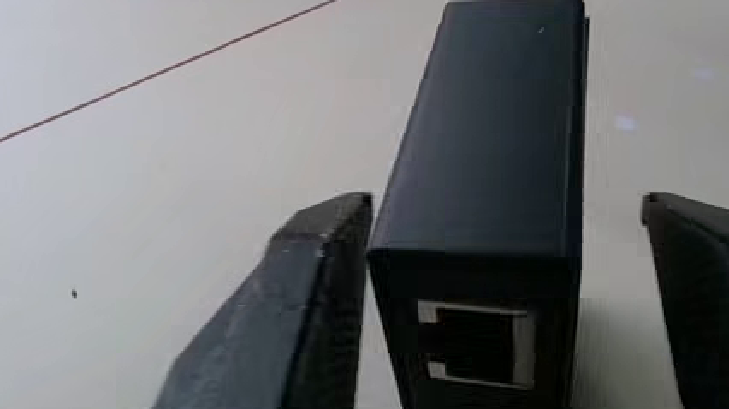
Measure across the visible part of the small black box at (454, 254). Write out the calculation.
Physical size ≈ 2.4 cm
Opposite edges: (368, 252), (580, 259)
Apparent size = √((580 - 368)² + (259 - 252)²) = 212 px
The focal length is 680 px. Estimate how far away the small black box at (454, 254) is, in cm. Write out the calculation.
Depth = focal length × physical size / apparent size = 680 × 2.4 / 212 = 7.7 cm
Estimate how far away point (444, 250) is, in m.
0.075
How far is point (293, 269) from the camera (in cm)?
7.5
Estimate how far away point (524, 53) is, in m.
0.104
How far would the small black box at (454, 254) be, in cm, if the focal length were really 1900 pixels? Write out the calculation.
Depth = focal length × physical size / apparent size = 1900 × 2.4 / 212 = 21.5 cm
